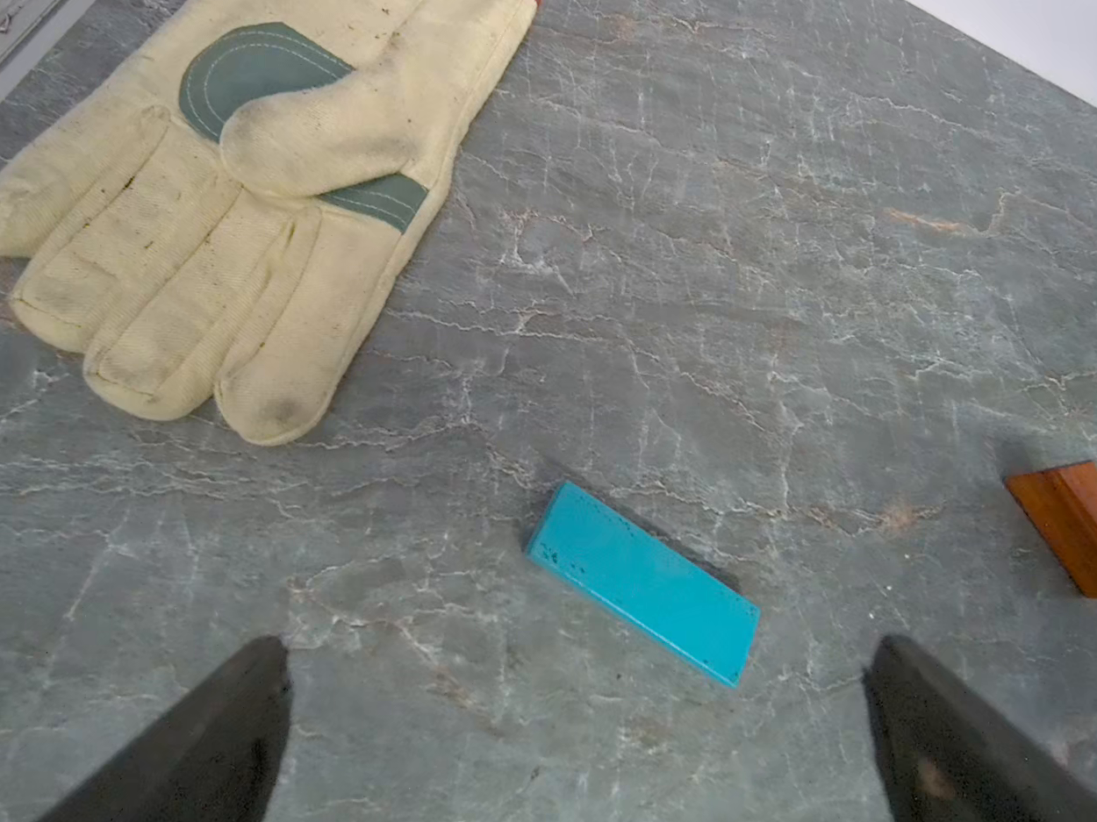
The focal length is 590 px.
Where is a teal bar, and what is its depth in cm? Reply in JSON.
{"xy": [586, 546], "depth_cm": 22.1}
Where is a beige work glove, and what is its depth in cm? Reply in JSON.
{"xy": [223, 205], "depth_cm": 22.9}
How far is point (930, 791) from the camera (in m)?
0.081
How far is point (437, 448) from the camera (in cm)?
23.2
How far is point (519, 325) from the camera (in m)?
0.259
